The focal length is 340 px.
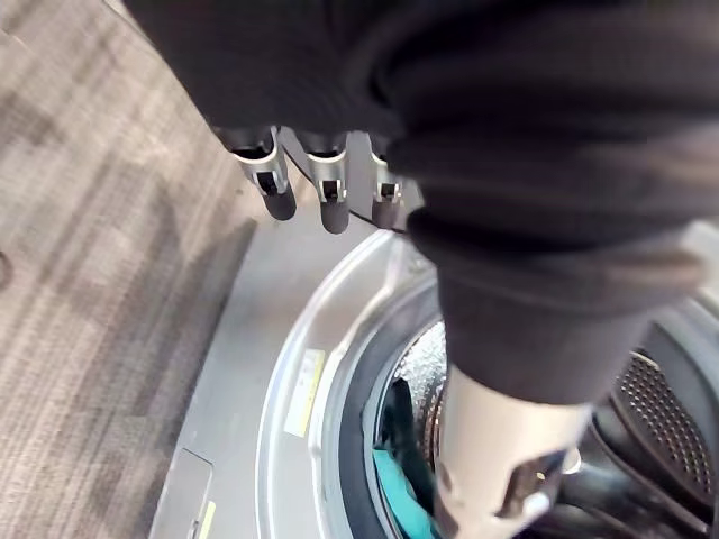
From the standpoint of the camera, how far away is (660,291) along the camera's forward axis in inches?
1.74

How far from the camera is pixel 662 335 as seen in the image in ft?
0.817

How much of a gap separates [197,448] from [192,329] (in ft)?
0.541

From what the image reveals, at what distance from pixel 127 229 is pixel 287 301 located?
0.232 meters

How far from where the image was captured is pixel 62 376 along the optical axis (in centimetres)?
39.0

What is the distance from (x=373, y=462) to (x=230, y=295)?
354mm

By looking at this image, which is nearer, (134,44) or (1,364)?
(1,364)

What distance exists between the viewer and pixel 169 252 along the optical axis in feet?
1.594

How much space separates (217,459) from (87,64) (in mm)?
511

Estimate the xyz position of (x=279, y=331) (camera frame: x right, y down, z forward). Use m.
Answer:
(-0.110, 0.064, 0.421)

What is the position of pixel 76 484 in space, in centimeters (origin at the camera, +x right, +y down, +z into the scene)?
(-34.2, 24.1, 39.6)

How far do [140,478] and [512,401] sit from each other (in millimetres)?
565

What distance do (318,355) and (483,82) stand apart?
0.356 meters

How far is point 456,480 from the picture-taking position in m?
0.069

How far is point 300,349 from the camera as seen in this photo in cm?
38.8

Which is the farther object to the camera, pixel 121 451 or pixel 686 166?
pixel 121 451

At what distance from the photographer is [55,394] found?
15.17 inches

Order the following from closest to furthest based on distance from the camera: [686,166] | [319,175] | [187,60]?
[686,166] < [187,60] < [319,175]

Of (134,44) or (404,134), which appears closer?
(404,134)

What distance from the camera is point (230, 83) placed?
71 mm

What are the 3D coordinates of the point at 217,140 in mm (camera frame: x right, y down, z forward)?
(-242, -225, 546)

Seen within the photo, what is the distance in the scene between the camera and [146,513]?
45.3 centimetres

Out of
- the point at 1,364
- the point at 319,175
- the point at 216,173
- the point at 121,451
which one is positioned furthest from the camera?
the point at 216,173
